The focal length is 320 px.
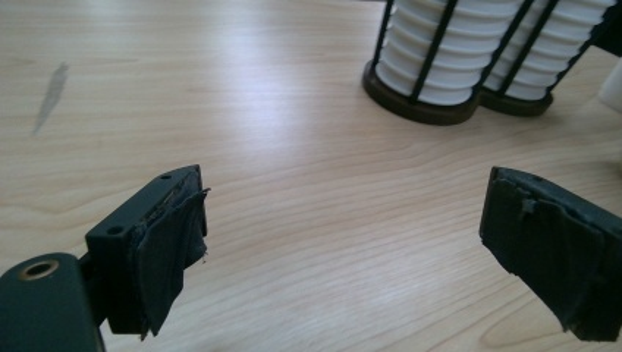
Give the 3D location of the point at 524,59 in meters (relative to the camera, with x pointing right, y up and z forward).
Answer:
(0.183, 0.100, 0.271)

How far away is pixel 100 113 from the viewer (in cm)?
21.1

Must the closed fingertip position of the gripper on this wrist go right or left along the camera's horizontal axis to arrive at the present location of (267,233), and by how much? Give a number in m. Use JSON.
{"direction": "left", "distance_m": 0.032}

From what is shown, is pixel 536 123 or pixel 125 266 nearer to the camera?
pixel 125 266

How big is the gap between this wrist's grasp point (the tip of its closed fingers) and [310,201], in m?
0.072

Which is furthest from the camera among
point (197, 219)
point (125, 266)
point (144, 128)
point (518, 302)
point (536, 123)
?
point (536, 123)

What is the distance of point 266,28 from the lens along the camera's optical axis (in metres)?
0.362

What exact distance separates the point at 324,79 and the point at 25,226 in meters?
0.235

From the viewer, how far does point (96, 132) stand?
0.649 feet

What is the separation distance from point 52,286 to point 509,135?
1.019 ft

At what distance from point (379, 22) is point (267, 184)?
35.3 cm

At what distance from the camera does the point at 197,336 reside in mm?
125

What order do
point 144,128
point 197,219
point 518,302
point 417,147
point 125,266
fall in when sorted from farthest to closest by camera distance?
1. point 417,147
2. point 144,128
3. point 518,302
4. point 197,219
5. point 125,266

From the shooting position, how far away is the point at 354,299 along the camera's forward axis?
14.5 cm

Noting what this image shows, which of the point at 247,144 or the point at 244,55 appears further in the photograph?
the point at 244,55

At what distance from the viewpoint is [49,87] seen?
22.3 centimetres

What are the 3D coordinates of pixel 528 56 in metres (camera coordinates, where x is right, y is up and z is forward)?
(0.187, 0.103, 0.271)

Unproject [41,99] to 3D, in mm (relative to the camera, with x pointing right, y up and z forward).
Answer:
(-181, 52, 213)

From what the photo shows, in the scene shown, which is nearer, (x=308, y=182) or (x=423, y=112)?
(x=308, y=182)

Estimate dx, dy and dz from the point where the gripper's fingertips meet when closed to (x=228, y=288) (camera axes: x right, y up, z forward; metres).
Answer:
(-0.046, -0.042, 0.027)

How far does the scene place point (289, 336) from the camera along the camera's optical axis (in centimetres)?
13.0

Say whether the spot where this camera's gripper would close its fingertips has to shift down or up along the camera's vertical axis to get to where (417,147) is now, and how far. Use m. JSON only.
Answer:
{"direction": "up", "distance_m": 0.029}

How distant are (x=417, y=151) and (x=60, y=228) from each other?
8.58 inches

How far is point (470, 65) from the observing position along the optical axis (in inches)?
9.40

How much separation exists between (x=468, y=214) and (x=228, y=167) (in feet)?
0.493

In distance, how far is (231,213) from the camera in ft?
0.556

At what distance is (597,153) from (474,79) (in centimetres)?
13.1
